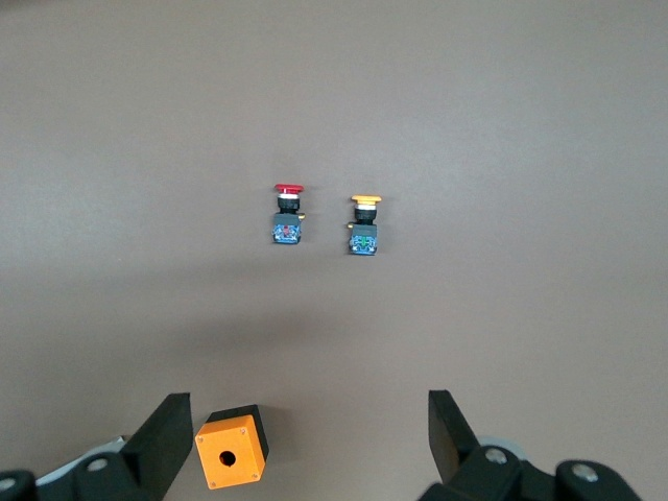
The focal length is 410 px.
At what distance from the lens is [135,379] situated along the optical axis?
588 mm

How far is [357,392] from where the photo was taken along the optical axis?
57.8cm

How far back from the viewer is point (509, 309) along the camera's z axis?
21.92 inches

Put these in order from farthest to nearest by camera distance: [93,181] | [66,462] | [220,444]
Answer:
1. [66,462]
2. [93,181]
3. [220,444]

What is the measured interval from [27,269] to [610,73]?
0.843m

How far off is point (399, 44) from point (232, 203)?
30.6cm

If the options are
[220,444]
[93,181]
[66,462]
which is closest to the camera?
[220,444]

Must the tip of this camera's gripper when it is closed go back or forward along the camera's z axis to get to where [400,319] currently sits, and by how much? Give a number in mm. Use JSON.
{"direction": "forward", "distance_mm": 401}

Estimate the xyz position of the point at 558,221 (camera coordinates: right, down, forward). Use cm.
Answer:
(30.0, -4.1, 54.2)

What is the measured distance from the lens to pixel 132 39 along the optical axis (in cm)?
53.9

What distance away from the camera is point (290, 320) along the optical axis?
0.571 m

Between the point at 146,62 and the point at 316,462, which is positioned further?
the point at 316,462

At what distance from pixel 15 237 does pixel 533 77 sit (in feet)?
2.459

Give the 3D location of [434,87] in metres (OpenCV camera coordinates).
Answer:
(0.129, -0.217, 0.529)

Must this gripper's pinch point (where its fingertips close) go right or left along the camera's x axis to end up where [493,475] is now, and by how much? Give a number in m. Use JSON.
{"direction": "right", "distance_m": 0.049}

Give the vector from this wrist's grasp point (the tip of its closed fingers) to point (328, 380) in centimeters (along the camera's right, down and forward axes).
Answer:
(-0.1, 12.4, 41.4)

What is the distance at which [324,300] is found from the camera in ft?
1.858

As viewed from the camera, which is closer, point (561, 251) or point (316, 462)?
point (561, 251)

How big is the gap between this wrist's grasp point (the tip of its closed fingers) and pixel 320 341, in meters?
0.414

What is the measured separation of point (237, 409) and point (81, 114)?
0.469m

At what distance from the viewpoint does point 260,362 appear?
579mm

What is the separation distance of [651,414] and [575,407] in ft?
0.346

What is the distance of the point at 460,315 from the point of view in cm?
56.1

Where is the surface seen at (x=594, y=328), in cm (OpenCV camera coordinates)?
(35.7, 10.6, 55.5)

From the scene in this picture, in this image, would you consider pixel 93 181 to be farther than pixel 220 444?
Yes

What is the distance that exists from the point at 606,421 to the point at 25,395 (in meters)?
0.849

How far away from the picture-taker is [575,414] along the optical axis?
56.9 centimetres
